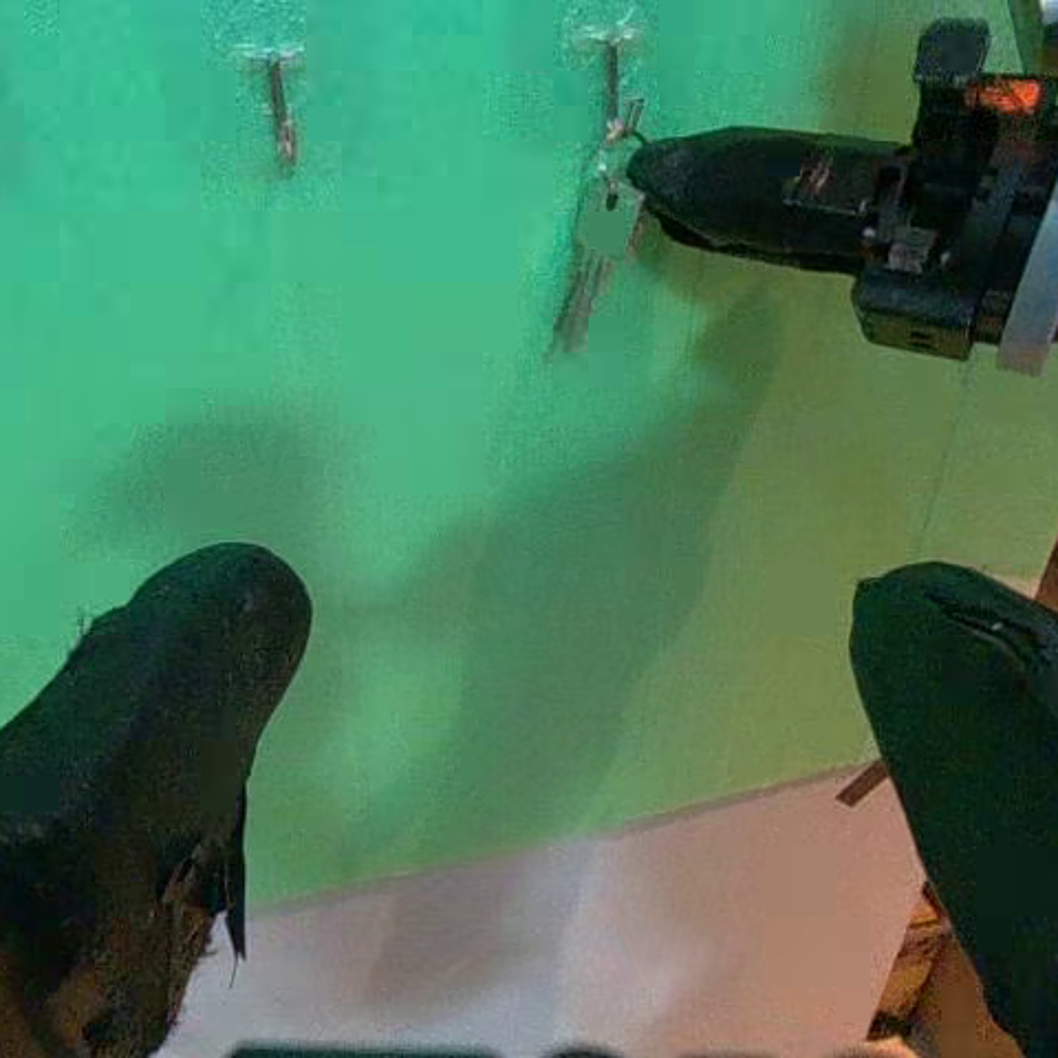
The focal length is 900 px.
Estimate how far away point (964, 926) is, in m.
0.079
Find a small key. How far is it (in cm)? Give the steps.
Pixel: (611, 208)
Edge pixels: (581, 347), (617, 176)
Apparent span = √((617 − 581)² + (347 − 176)²) = 175 px
Real span ≈ 5.2 cm
Depth = focal length × real span / apparent span = 900 × 5.2 / 175 = 26.7 cm
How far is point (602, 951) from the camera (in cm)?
46.8
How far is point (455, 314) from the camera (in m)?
0.272
